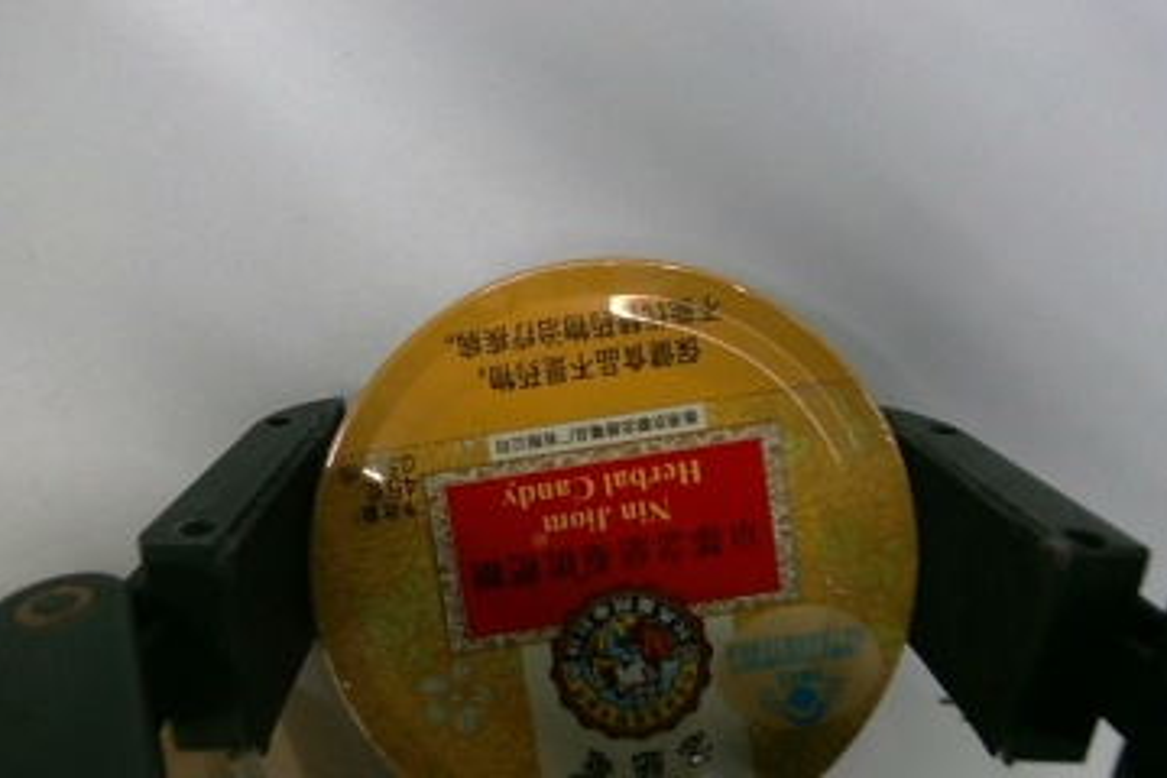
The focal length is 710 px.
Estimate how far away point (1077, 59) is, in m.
0.101
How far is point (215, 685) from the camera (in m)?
0.068
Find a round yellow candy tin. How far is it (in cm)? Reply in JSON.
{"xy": [617, 520], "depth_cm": 7.4}
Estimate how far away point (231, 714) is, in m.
0.069
